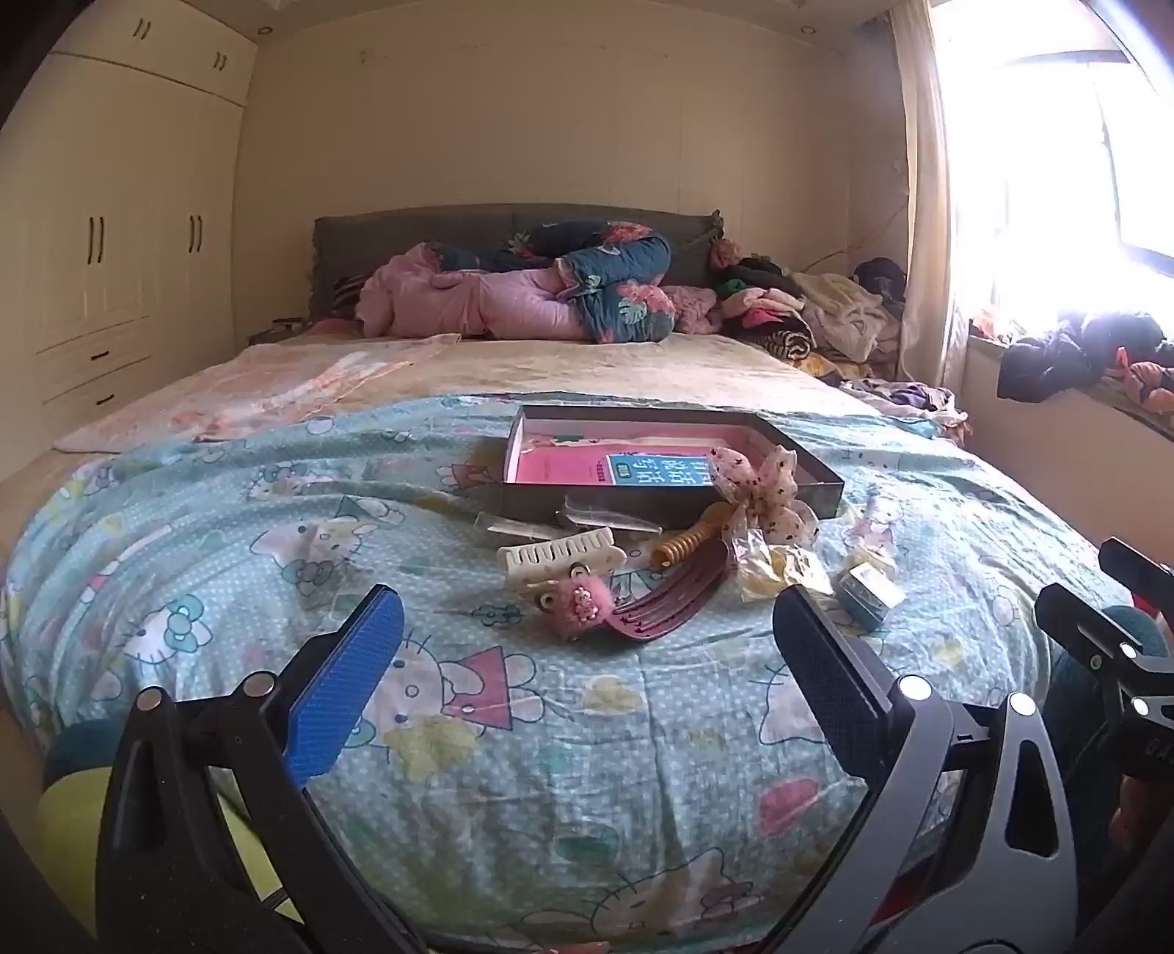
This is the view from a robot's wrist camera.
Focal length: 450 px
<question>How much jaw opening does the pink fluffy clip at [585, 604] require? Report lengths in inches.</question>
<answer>1.4 inches.</answer>
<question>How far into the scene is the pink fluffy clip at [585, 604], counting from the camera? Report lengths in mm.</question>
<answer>237 millimetres.</answer>
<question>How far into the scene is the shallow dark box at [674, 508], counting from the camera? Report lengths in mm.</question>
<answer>348 millimetres.</answer>
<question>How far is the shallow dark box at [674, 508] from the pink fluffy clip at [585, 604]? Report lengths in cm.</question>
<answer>13.7 centimetres.</answer>
